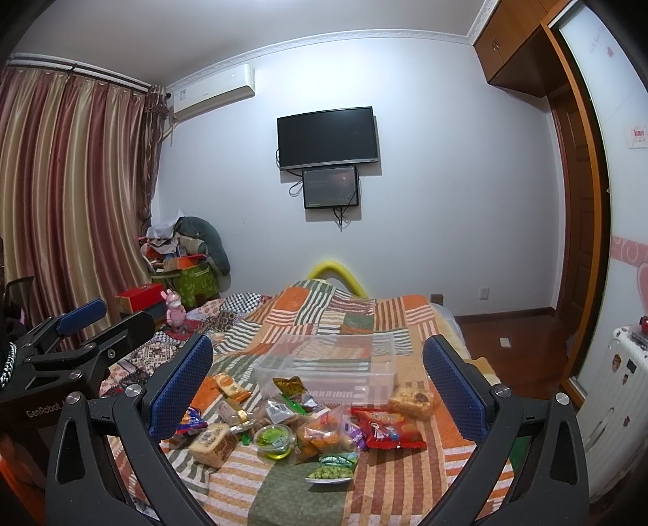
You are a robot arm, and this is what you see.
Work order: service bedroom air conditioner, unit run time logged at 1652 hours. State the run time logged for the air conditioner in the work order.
The logged run time is 1652 hours.
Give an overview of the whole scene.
This is a bedroom with white walls, striped curtains and a bed under a patterned cover. Packaged items and a clear plastic bin sit on the bed, between black gripper arms with blue pads. A dark screen hangs on the far wall, with an air conditioner up to its left.
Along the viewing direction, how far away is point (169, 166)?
203 cm
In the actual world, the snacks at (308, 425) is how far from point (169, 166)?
257 cm
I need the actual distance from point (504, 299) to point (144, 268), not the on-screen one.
303 cm
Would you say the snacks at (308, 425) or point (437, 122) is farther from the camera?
point (437, 122)
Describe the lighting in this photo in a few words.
Bright, fairly even indoor light.
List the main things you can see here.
There is a bed with packaged food, a clear plastic bin, a wall-mounted screen, an air conditioner, striped curtains, a pink plush toy, a white suitcase and black gripper arms with blue pads.
